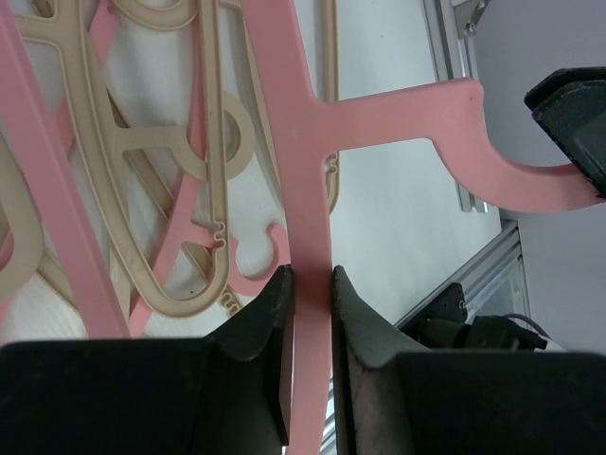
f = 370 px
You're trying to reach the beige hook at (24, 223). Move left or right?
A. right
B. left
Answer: B. left
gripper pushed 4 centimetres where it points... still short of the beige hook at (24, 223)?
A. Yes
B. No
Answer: A. Yes
